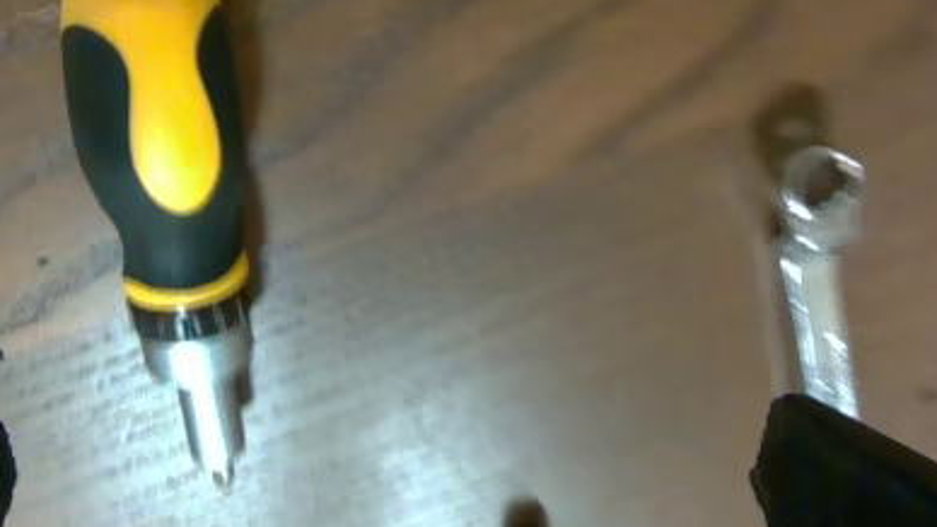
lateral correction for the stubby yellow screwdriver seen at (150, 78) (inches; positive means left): +1.4
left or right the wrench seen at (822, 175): right
